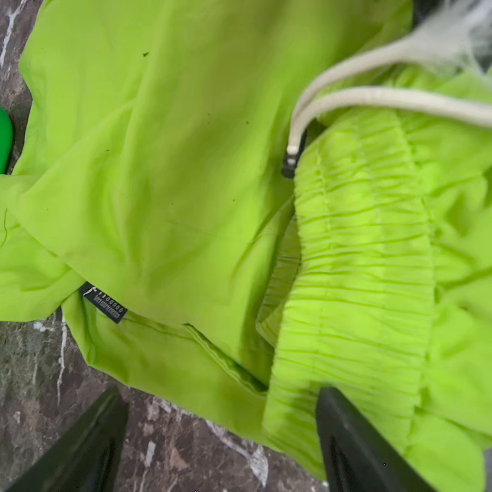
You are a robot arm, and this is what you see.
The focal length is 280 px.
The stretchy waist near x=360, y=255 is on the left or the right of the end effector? right
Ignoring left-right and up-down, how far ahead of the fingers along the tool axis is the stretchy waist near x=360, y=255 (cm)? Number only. 2.2
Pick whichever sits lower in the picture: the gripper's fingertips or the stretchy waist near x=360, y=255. the gripper's fingertips
